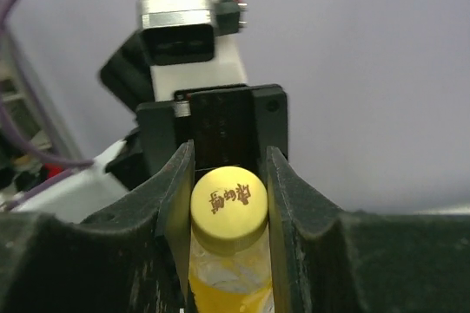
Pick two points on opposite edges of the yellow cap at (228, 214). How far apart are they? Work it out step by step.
Real size ≈ 3.0 cm
Edges: (228, 166), (228, 254)
Apparent size = 254 - 166 = 88 px
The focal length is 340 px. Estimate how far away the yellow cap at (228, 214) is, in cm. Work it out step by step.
Depth = focal length * real size / apparent size = 340 * 3.0 / 88 = 11.6 cm
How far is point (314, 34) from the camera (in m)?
0.58
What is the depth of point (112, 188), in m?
0.35
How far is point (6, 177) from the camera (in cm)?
249.8
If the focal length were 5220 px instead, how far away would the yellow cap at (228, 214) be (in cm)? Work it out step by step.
Depth = focal length * real size / apparent size = 5220 * 3.0 / 88 = 178.0 cm
